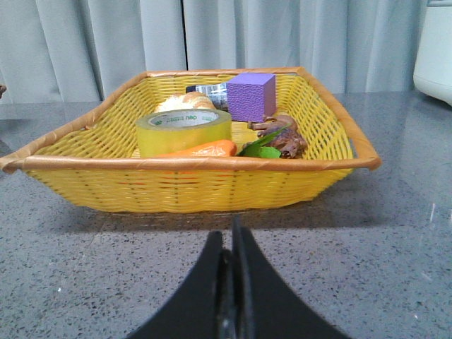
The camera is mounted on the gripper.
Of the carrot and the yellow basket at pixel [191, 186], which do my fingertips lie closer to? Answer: Of the yellow basket and the carrot, the fingertips are closer to the yellow basket.
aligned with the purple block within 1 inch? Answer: no
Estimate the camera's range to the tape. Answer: The camera sees the tape at a depth of 13.9 inches.
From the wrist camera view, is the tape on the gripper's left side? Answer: yes
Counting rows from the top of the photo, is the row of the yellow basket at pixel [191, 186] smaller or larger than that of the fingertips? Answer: The row number is smaller for the yellow basket at pixel [191, 186].
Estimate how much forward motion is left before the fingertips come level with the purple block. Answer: The forward distance from the fingertips along the gripper's pointing direction to the purple block is 16.3 inches.
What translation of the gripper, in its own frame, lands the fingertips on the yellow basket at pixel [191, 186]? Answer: Measured from the fingertips in gripper coordinates, the yellow basket at pixel [191, 186] lies 1.2 inches left, 1.9 inches down and 6.2 inches forward.
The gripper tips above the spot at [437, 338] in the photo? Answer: Yes.
